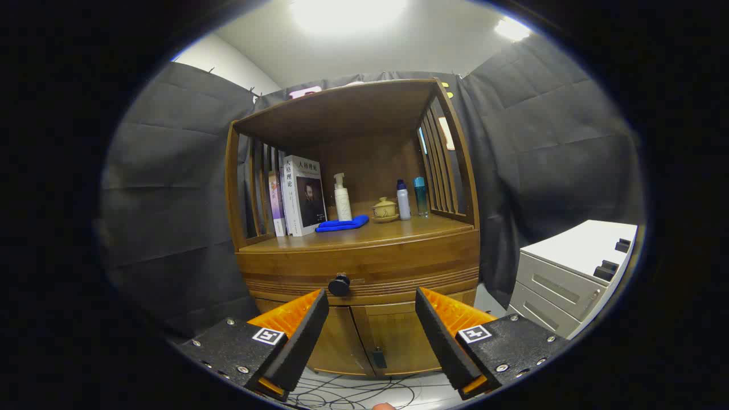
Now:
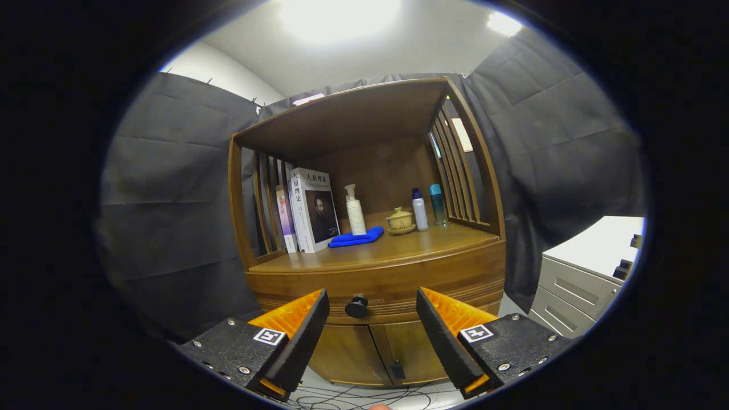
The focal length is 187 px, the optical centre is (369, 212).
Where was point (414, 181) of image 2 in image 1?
[400, 173]
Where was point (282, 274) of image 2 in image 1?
[270, 253]
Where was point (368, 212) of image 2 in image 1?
[355, 200]
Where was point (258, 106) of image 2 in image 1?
[255, 95]
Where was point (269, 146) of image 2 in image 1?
[264, 134]
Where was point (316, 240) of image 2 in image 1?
[304, 224]
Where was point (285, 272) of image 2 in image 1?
[273, 251]
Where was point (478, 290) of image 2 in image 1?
[453, 276]
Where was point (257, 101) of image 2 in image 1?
[254, 91]
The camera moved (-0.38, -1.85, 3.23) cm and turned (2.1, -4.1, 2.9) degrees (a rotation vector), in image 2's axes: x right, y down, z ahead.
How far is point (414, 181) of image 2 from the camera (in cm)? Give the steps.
Match in image 1: (400, 173)
Lens distortion: small
Without the rotation = (400, 173) rotated by (-2.1, 4.1, -2.9) degrees = (412, 178)
Disparity in y = 178 - 181 = -3 px, too small to triangulate
Depth: about 63.9 cm
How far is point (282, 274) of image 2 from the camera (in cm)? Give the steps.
Match in image 1: (270, 253)
Lens distortion: too large to triangulate
Depth: about 32.7 cm
